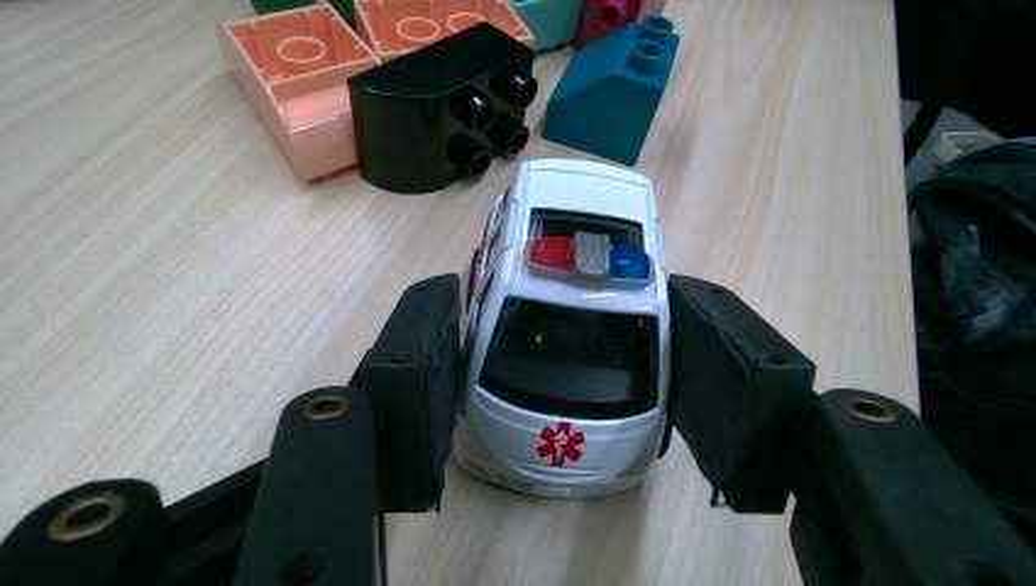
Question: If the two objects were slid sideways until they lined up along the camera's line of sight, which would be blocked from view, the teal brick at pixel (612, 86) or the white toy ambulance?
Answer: The teal brick

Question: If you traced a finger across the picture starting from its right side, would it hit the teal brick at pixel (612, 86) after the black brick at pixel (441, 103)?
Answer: No

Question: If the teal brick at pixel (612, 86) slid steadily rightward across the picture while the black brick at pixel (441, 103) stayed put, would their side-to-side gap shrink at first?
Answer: No

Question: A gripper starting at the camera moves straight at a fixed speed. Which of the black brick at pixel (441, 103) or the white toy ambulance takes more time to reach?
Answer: The black brick

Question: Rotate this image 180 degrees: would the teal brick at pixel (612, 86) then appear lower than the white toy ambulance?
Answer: Yes

